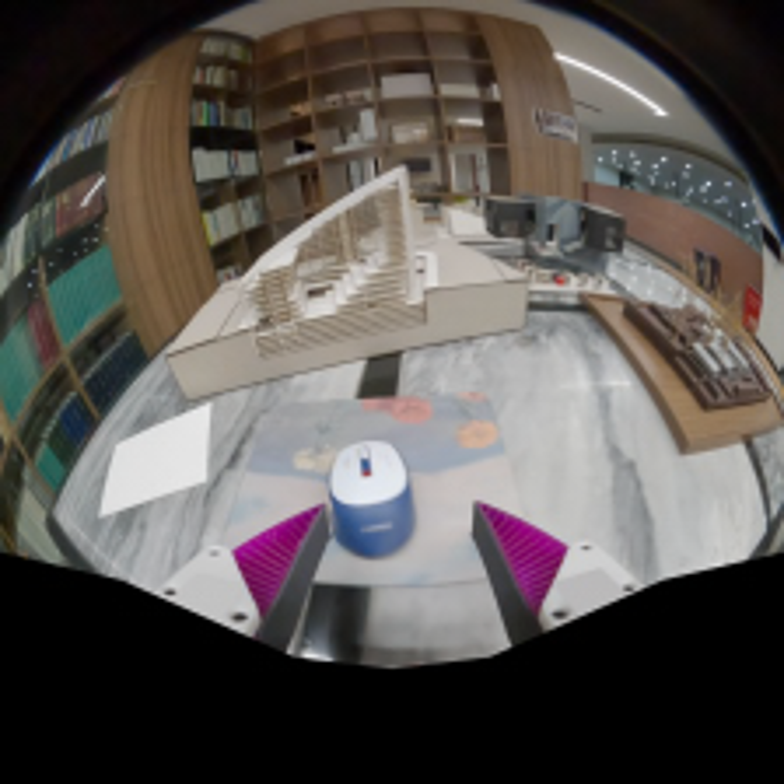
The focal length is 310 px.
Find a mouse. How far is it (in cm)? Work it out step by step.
Pixel: (372, 498)
Edge pixels: (330, 498), (411, 498)
Size in pixels = 411 - 330 = 81 px
Actual size ≈ 5.8 cm
Depth = focal length × actual size / size in pixels = 310 × 5.8 / 81 = 22.2 cm
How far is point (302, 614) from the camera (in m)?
0.17
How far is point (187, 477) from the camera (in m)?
0.28
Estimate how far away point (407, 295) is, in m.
0.39
